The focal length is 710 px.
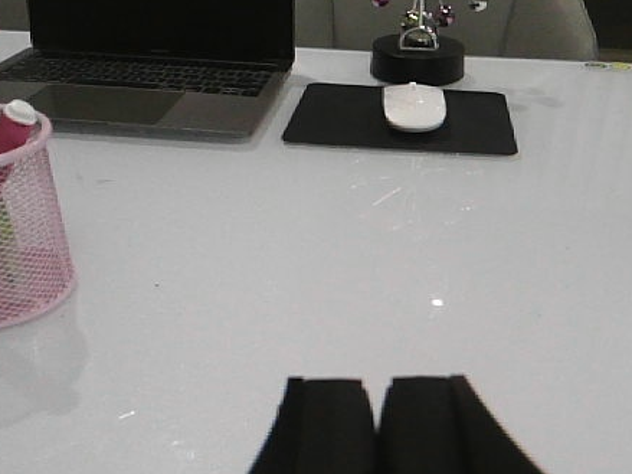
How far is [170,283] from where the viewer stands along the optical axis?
17.34 inches

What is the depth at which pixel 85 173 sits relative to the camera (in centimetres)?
57.4

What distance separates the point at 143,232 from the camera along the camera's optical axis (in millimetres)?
494

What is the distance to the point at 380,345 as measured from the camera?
15.21 inches

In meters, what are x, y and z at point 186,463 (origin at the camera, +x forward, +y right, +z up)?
(0.320, -0.057, -0.100)

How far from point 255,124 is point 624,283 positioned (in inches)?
13.60

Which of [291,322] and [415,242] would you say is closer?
[291,322]

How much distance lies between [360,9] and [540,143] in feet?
1.526

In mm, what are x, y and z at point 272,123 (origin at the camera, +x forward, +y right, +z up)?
(668, -40, 106)

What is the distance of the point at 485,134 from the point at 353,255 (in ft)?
0.791

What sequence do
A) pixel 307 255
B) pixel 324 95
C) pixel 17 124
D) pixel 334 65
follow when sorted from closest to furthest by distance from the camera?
1. pixel 17 124
2. pixel 307 255
3. pixel 324 95
4. pixel 334 65

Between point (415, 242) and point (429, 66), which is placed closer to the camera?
point (415, 242)

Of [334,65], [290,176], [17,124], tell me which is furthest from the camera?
[334,65]

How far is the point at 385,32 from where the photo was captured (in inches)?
40.02

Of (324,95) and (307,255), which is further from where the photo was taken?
(324,95)

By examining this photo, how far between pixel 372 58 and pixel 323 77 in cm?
6.0

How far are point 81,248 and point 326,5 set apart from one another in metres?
0.652

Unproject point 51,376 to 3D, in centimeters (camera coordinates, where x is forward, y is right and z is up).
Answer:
(37.0, -13.3, -7.0)

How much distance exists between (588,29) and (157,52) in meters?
0.525

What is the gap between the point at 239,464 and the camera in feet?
1.044

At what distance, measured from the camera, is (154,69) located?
0.766 m

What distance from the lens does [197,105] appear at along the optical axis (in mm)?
679

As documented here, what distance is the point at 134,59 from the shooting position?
796mm
